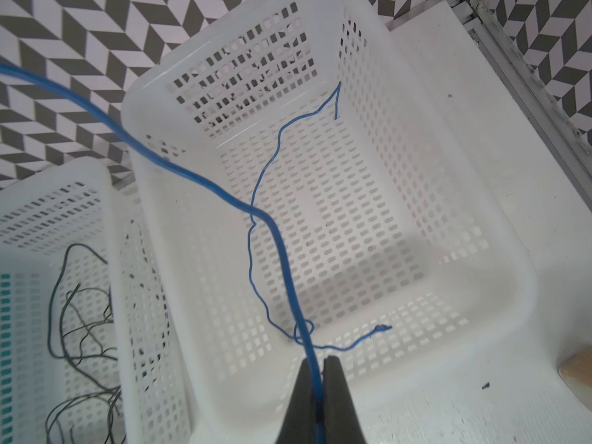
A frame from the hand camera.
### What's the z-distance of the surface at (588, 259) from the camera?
roughly 9.1 in

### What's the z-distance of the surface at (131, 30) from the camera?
roughly 10.6 in

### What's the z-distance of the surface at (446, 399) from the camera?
roughly 9.2 in

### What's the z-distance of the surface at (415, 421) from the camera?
roughly 9.3 in

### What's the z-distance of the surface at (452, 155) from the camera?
roughly 7.1 in

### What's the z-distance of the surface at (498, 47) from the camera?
roughly 12.5 in

